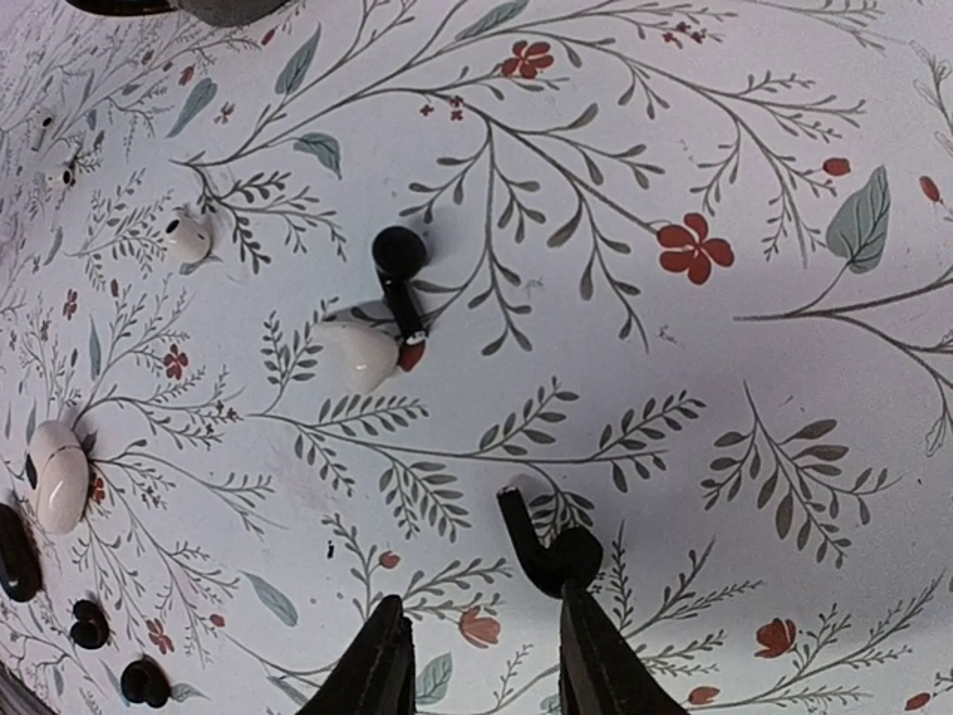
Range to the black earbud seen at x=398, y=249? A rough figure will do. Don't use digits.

thirteen centimetres

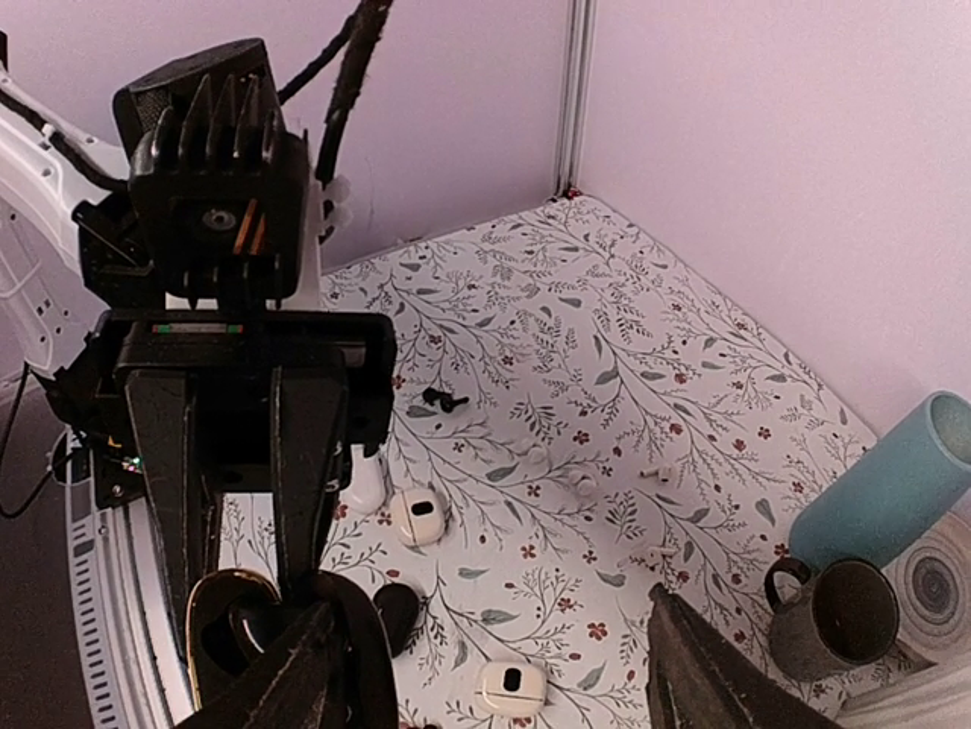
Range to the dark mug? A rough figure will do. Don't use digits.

thirty-five centimetres

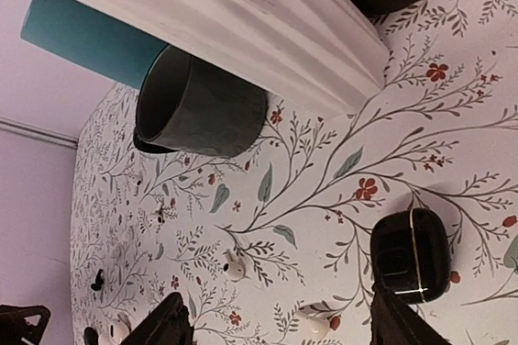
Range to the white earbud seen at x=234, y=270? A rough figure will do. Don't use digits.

twenty-five centimetres

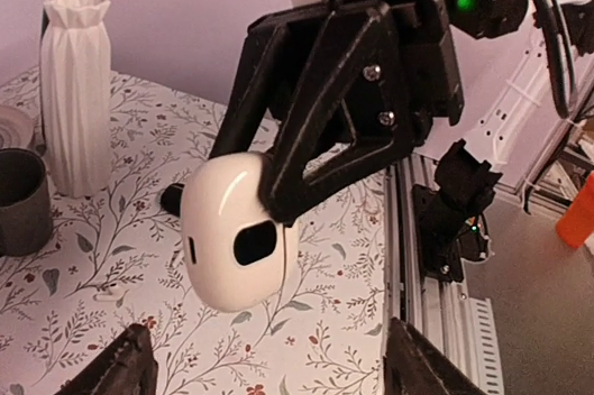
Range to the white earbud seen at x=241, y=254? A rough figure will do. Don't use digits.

eleven centimetres

